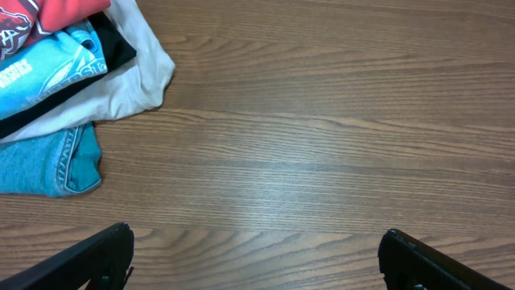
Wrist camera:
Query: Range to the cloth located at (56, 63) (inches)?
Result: 10.0 inches.
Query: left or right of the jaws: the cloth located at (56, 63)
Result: Left.
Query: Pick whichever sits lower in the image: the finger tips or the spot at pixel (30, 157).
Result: The finger tips.
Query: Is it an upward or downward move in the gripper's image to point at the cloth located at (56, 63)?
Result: Up.
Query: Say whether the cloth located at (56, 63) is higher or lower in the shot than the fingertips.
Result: Higher.
